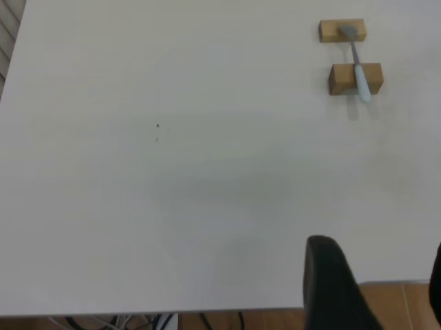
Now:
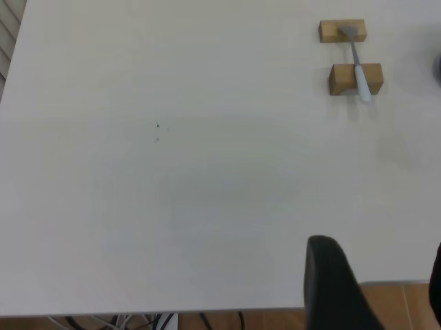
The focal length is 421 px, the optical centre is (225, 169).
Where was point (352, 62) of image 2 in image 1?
[352, 61]
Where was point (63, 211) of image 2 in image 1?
[63, 211]
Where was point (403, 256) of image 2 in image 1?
[403, 256]
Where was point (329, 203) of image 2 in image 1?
[329, 203]
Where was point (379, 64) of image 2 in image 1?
[379, 64]
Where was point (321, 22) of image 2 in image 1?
[321, 22]
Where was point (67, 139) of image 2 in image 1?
[66, 139]
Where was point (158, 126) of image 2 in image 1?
[157, 126]
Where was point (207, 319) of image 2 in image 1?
[207, 319]
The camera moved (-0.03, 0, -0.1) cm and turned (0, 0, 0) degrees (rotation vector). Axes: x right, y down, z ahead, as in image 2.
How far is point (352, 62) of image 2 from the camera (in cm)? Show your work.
In image 1: (352, 61)
Lens distortion: small
Without the rotation = (352, 61) rotated by (0, 0, 0) degrees = (352, 61)
Disparity in y = 61 - 62 = -1 px, too small to triangulate
Depth: about 58.5 cm
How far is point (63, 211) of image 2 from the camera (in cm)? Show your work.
In image 1: (63, 211)
Lens distortion: small
Without the rotation = (63, 211) rotated by (0, 0, 0) degrees = (63, 211)
Disparity in x = 63 - 63 = 0 px, too small to triangulate
Depth: about 50.5 cm
